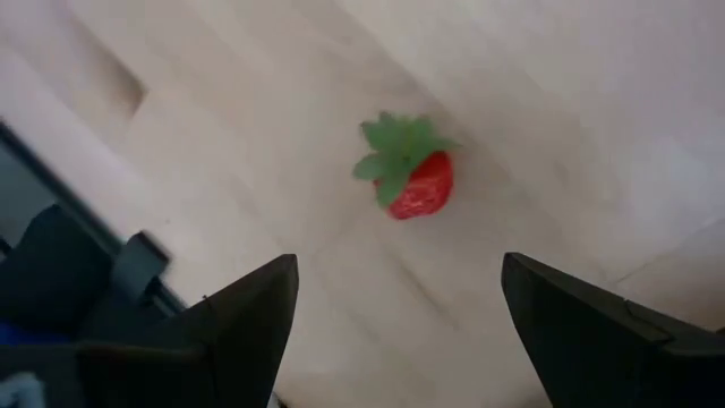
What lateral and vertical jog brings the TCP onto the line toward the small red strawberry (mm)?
The offset is 5 mm right and 23 mm up.
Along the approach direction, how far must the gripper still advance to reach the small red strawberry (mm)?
About 27 mm, forward only.
